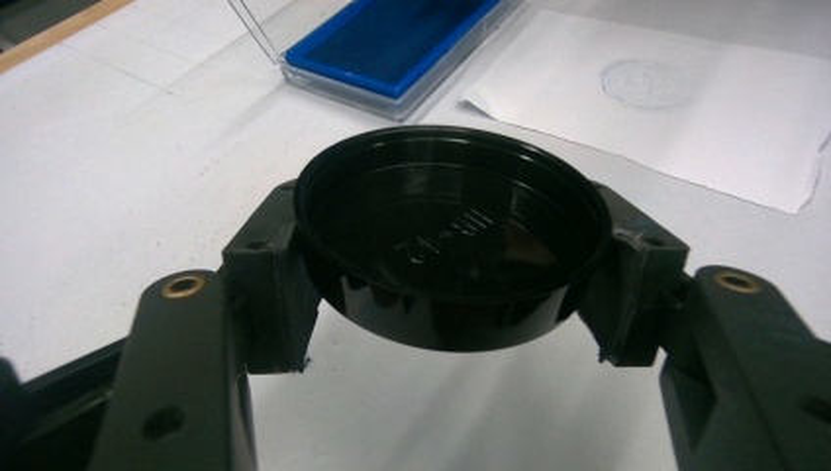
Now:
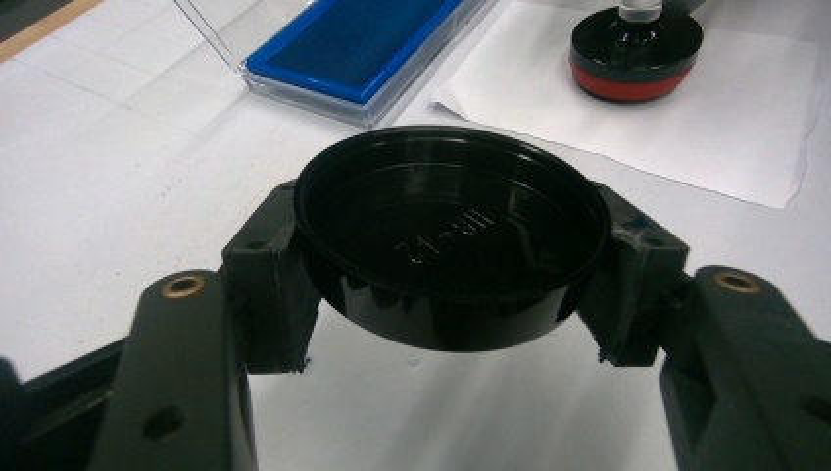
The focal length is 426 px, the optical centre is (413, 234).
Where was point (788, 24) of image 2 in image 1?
[810, 41]
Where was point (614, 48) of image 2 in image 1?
moved
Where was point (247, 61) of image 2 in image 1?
[287, 54]
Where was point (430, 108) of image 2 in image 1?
[458, 106]
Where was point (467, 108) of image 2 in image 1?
[494, 107]
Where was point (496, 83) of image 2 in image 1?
[523, 85]
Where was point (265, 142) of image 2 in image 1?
[300, 130]
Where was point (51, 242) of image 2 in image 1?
[97, 212]
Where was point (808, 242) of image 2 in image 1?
[819, 245]
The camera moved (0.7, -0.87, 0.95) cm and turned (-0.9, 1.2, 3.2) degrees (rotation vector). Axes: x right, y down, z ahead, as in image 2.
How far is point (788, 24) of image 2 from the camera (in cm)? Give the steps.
In image 1: (810, 41)
Lens distortion: small
Corrected for the turn = (810, 41) rotated by (0.9, -1.2, -3.2) degrees = (785, 15)
Parallax in y = 15 - 24 = -9 px, too small to triangulate
Estimated depth: about 20.3 cm
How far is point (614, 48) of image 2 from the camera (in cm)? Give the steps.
In image 1: it moved, so can't triangulate
Estimated depth: about 17.7 cm
